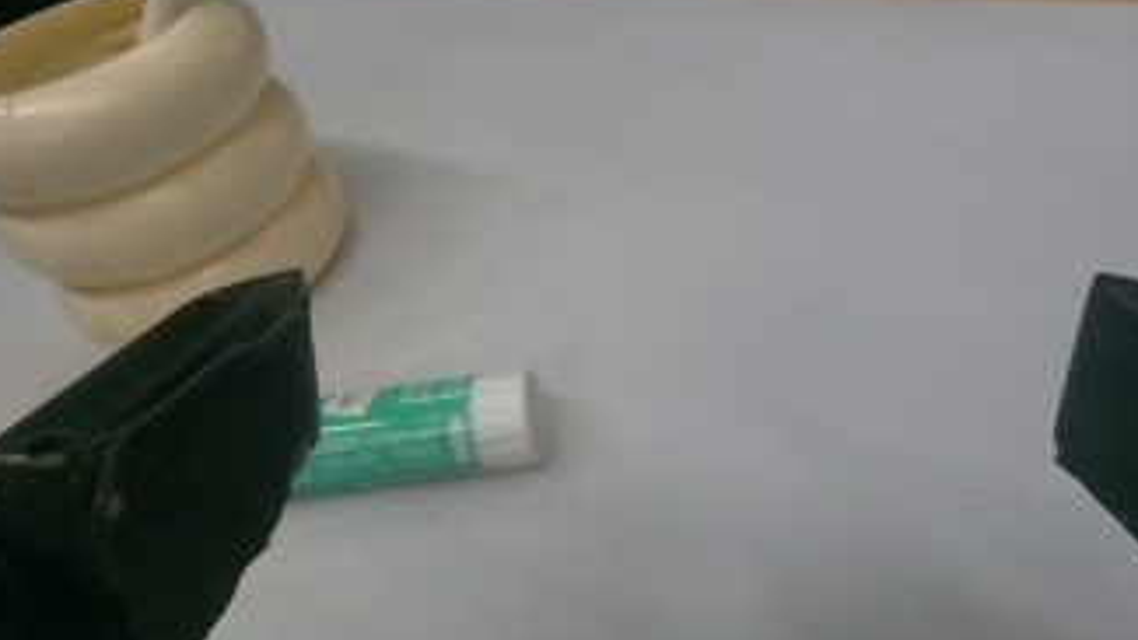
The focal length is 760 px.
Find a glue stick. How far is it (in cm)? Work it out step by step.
Pixel: (428, 428)
Opposite edges: (408, 386), (421, 480)
Span in the image = √((421 - 408)² + (480 - 386)²) = 95 px
Physical span ≈ 2.4 cm
Depth = focal length · physical span / span in the image = 760 · 2.4 / 95 = 19.2 cm
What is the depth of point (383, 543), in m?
0.195
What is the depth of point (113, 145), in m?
0.209
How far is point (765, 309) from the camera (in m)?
0.230
